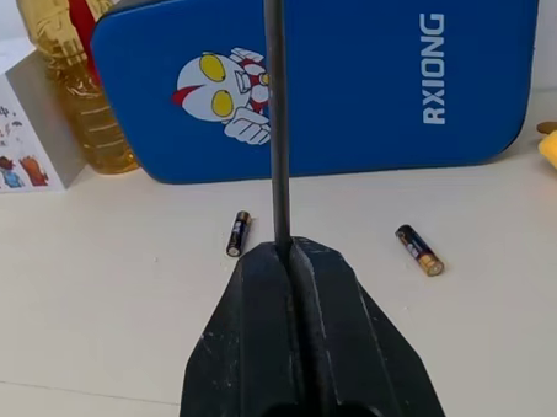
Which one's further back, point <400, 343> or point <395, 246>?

Looks like point <395, 246>.

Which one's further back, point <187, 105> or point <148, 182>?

Looks like point <148, 182>.

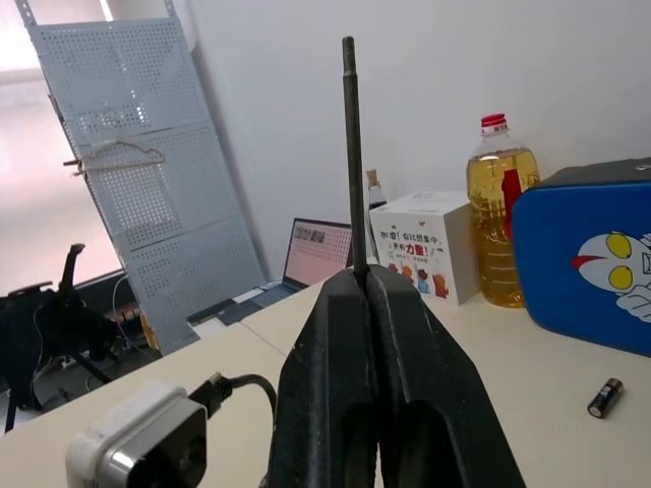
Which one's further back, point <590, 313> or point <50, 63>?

Looks like point <50, 63>.

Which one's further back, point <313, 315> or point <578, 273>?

Looks like point <578, 273>.

